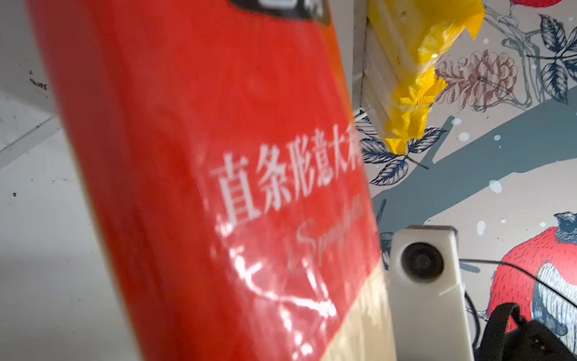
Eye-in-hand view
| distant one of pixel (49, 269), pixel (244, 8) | pixel (49, 269) |
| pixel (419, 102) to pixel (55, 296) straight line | 346 millimeters |
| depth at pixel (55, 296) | 279 millimeters |
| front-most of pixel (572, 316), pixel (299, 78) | pixel (299, 78) |
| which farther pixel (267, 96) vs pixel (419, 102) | pixel (419, 102) |
